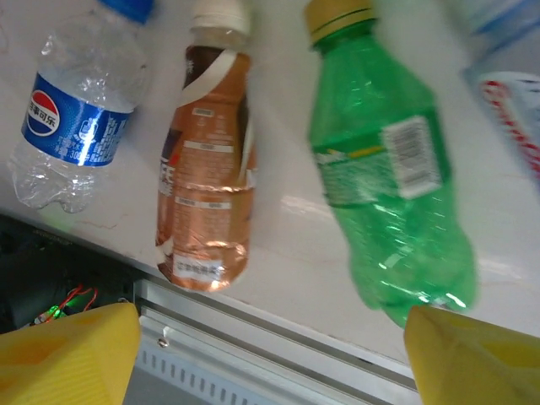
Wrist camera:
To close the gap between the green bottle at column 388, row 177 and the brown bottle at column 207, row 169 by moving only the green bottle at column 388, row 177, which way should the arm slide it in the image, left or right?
left
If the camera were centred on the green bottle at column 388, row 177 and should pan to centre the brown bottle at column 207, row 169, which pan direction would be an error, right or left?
right
